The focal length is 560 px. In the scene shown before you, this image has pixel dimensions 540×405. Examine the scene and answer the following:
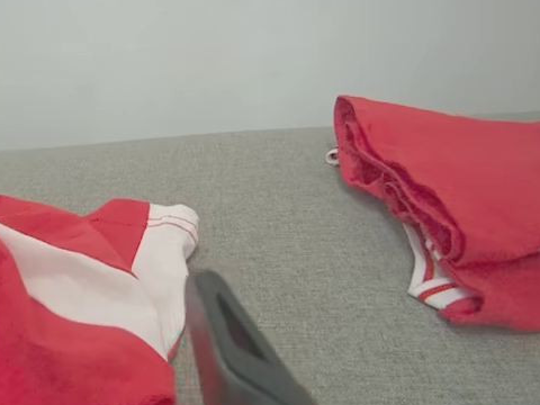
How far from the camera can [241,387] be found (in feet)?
0.271

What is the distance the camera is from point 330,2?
57.7 centimetres

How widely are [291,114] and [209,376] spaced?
540 millimetres

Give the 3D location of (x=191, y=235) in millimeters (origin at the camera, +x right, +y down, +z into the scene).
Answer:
(-37, 15, 272)

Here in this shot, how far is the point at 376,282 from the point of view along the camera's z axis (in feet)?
0.876

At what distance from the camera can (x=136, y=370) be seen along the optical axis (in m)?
0.173

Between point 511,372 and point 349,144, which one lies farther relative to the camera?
point 349,144

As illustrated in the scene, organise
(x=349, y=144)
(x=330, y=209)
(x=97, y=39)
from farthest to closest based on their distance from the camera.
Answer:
(x=97, y=39)
(x=349, y=144)
(x=330, y=209)

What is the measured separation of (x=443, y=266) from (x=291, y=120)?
377mm

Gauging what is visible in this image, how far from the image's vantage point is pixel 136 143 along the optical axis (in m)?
0.430

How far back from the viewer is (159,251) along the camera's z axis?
0.833 ft

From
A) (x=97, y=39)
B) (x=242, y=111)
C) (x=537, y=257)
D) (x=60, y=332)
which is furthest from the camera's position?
(x=242, y=111)

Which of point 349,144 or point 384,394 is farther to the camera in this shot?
point 349,144

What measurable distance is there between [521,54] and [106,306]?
1.771 feet

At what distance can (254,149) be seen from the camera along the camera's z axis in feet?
1.360

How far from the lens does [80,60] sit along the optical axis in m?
0.559

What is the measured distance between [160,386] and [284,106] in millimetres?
467

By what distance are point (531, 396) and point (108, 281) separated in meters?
0.157

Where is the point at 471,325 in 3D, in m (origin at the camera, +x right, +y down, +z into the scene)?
(0.078, 0.050, 0.248)

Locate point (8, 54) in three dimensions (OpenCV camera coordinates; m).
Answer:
(-0.266, -0.159, 0.545)

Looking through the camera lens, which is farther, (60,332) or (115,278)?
(115,278)

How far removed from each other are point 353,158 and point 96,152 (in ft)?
0.602

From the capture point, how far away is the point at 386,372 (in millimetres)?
221
